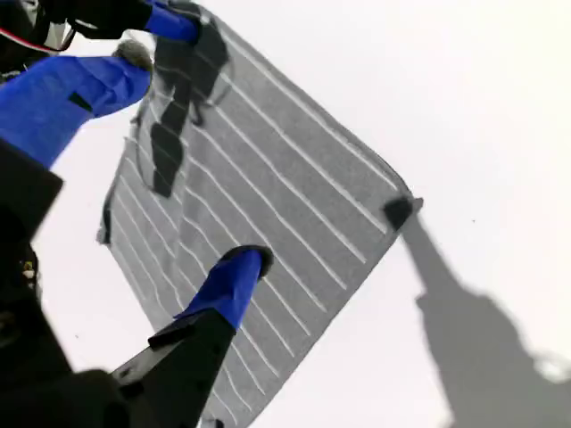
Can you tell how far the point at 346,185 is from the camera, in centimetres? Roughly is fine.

27 cm.

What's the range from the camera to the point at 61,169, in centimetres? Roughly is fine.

65 cm.

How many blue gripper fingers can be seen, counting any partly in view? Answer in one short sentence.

Three blue gripper fingers can be seen.

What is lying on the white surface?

A grey cloth with white stripes is lying on the white surface.

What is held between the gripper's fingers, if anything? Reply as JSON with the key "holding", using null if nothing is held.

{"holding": null}

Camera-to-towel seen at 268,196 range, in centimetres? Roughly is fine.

32 cm.

